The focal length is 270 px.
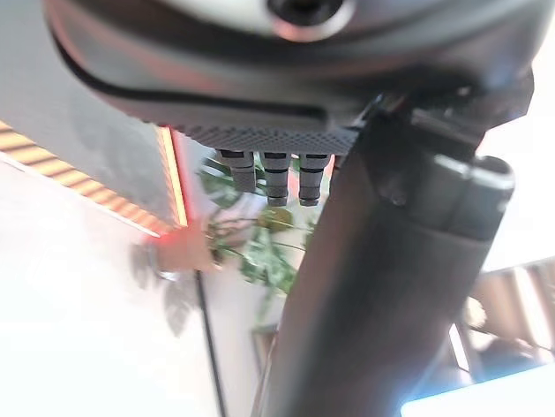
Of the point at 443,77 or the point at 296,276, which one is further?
the point at 296,276

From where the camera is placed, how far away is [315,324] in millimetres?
70

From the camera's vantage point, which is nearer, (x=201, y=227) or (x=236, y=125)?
(x=236, y=125)

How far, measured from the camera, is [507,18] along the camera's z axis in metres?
0.039

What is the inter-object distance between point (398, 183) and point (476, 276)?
0.093ft

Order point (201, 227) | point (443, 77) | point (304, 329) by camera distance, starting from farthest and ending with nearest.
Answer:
point (201, 227) > point (304, 329) > point (443, 77)

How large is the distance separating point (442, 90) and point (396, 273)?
0.039m

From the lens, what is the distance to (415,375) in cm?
6.5

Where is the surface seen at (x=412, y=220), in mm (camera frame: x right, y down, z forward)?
(30, 3, 57)

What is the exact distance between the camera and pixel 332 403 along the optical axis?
0.073 m

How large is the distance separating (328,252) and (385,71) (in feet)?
0.137

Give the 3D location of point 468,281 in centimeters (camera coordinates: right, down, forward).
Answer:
(4.3, 1.6, 5.7)

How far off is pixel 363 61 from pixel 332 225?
37 mm

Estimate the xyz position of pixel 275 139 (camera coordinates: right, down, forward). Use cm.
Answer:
(0.0, -2.1, 8.2)

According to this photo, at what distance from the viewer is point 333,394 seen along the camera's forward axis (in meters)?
0.072

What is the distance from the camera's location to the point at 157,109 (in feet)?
0.224

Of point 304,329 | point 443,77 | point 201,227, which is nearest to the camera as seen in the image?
point 443,77

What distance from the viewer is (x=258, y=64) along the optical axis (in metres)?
0.054

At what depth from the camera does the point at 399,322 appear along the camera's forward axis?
0.062 metres

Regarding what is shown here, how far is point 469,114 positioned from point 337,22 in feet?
0.100

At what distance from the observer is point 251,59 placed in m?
0.053

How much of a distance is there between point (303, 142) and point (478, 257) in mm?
53

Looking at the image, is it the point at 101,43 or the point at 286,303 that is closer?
the point at 101,43
